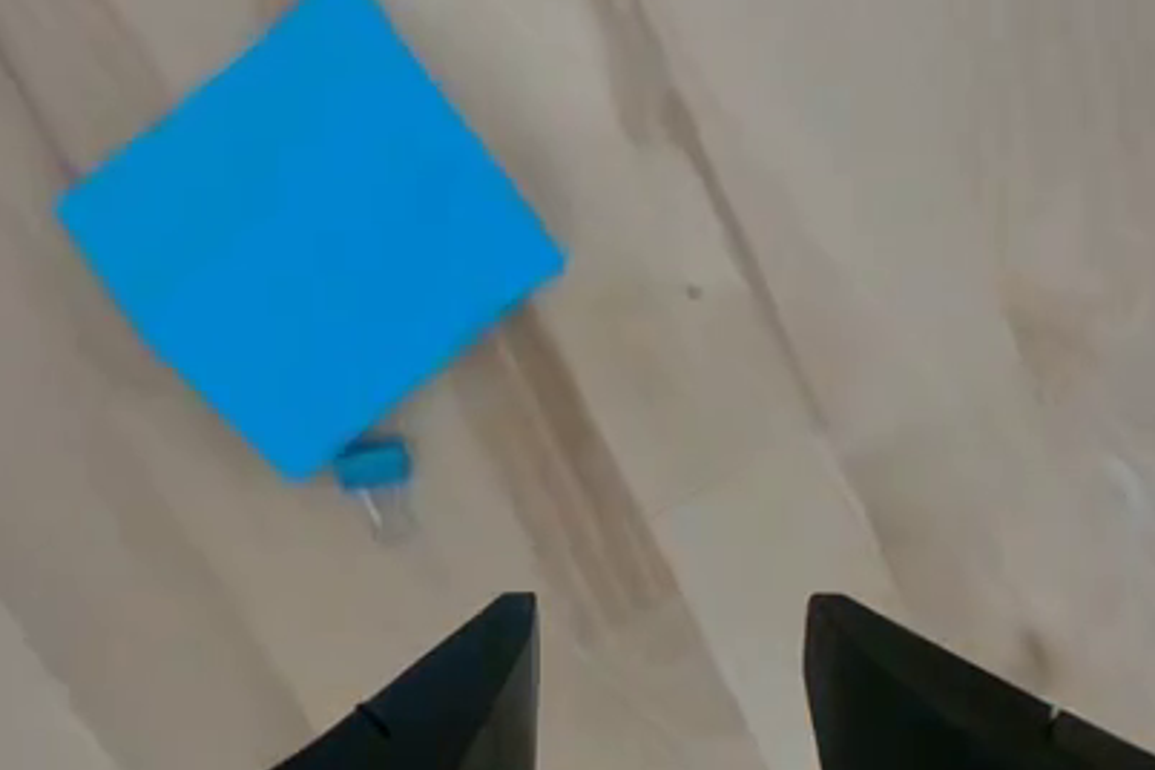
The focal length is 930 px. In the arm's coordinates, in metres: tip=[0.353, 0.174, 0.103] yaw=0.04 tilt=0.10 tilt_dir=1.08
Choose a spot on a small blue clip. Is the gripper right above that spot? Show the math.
Small blue clip: pixel (374, 472)
Spot straight below the gripper: (598, 422)
Error right in the image ≈ -0.051 m
Error up in the image ≈ -0.009 m
Image right, in the arm's axes = (cos(yaw), sin(yaw)) = (cos(0.04), sin(0.04)) = (0.999, 0.040)
Image up, in the arm's axes = (-sin(yaw), cos(yaw)) = (-0.040, 0.999)
Move = error right · image right + error up · image up = -0.051 · (0.999, 0.040) + (-0.009) · (-0.040, 0.999) = (-0.051, -0.011) m
Goal = tip + move = (0.353, 0.174) + (-0.051, -0.011) = (0.302, 0.163) m
Length of the move = √((-0.051)² + (-0.011)²) = 0.052 m
Lined up (within 0.02 m)? 0.052 ≥ 0.02, so no
